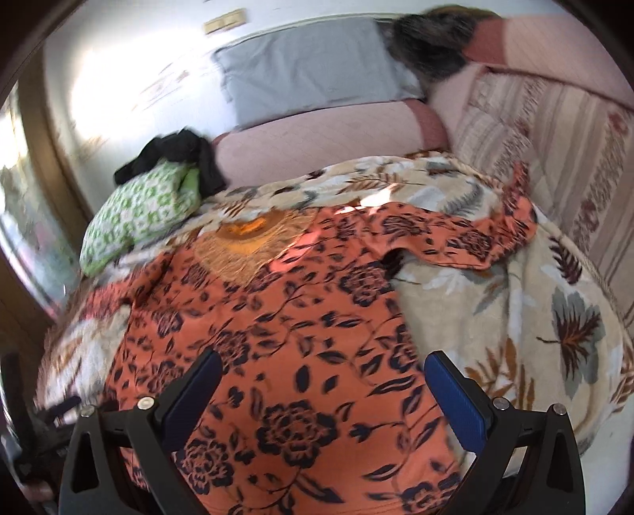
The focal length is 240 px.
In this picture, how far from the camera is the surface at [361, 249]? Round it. ~14 in.
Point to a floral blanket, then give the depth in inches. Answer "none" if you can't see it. [515, 300], 9 in
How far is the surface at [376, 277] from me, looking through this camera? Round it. ~13 in.
